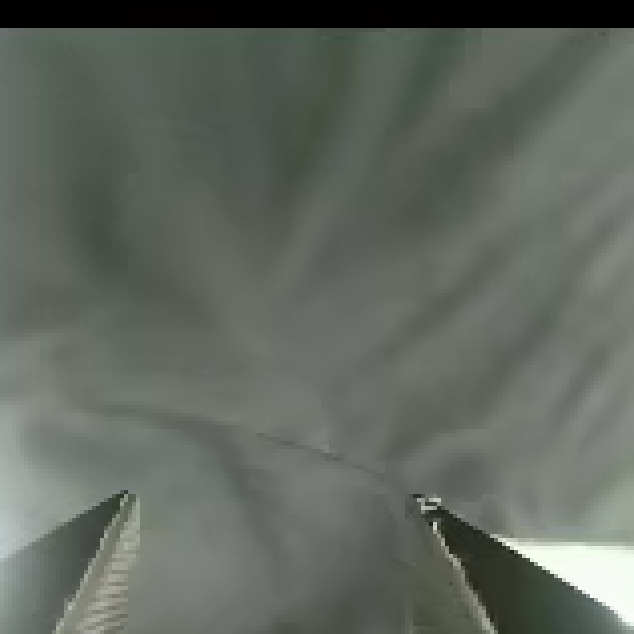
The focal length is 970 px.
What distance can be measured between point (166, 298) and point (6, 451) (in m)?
0.053

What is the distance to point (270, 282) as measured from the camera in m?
0.261

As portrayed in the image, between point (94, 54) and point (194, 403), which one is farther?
point (194, 403)

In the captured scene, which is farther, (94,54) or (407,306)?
(407,306)

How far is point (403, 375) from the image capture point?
1.037 feet

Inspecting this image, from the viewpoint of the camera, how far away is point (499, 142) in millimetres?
305

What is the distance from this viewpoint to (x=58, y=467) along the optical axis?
23.8cm

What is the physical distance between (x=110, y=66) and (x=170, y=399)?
3.47 inches

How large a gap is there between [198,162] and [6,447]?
82 millimetres

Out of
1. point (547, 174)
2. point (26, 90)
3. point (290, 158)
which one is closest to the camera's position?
point (26, 90)

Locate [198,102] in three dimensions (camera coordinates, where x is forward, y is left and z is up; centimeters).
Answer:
(22.5, 2.7, 4.9)

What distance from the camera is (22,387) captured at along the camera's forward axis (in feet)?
0.728

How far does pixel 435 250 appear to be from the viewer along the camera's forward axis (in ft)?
0.994

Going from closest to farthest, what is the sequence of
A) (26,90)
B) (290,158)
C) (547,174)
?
(26,90), (290,158), (547,174)

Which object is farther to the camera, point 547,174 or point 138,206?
point 547,174

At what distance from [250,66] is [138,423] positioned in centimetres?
9.4

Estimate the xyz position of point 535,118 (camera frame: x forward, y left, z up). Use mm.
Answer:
(313, -69, 63)

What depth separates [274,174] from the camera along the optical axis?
24.8 cm

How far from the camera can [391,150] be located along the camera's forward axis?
0.897 feet

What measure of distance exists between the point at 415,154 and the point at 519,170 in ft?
0.170

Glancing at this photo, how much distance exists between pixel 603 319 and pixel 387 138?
16.0 centimetres

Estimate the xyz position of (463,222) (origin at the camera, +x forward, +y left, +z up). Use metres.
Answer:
(0.308, -0.046, 0.030)

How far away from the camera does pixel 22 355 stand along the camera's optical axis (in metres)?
0.219
